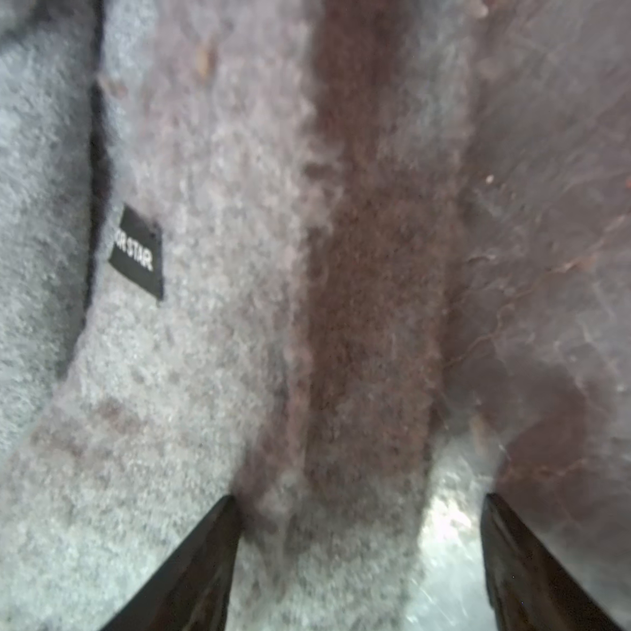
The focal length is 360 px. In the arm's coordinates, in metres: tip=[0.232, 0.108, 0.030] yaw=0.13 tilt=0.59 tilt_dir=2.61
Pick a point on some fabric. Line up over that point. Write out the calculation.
Fabric: pixel (180, 388)
Spot straight below the gripper: (368, 504)
Gap right in the image ≈ -0.041 m
Gap up in the image ≈ 0.033 m
Image right, in the arm's axes = (cos(yaw), sin(yaw)) = (cos(0.13), sin(0.13)) = (0.992, 0.130)
Image up, in the arm's axes = (-sin(yaw), cos(yaw)) = (-0.130, 0.992)
Move = gap right × image right + gap up × image up = -0.041 × (0.992, 0.130) + 0.033 × (-0.130, 0.992) = (-0.045, 0.027) m
Target = tip + move = (0.232, 0.108) + (-0.045, 0.027) = (0.187, 0.135) m
Length of the move = √((-0.045)² + 0.027²) = 0.052 m
Lined up already (within 0.02 m)? 0.052 ≥ 0.02, so no
